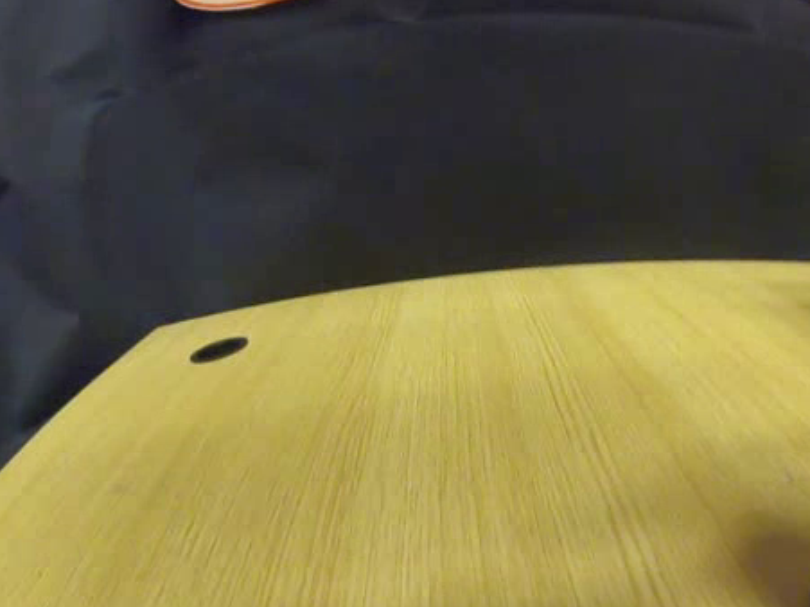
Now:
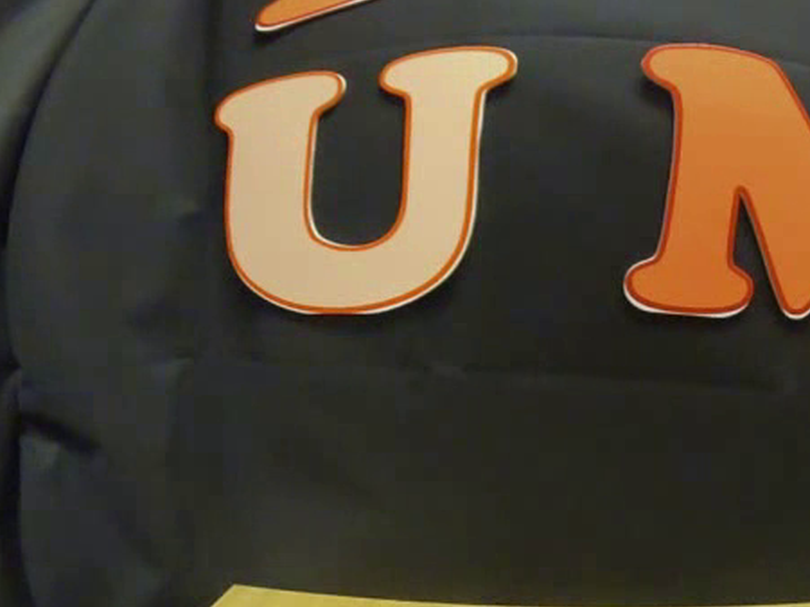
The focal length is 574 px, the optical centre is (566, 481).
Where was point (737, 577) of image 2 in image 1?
[728, 227]
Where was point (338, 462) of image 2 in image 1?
[289, 119]
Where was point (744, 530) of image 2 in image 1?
[730, 171]
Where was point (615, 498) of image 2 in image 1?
[595, 128]
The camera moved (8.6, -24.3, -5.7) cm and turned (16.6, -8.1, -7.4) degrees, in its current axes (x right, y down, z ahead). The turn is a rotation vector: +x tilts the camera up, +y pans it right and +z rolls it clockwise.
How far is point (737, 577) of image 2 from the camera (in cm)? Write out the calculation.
Match in image 1: (728, 227)
Lens distortion: too large to triangulate
Depth by eye ≈ 63.8 cm
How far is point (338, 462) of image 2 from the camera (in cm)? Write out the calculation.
Match in image 1: (289, 119)
Lens distortion: too large to triangulate
Depth by eye ≈ 55.0 cm
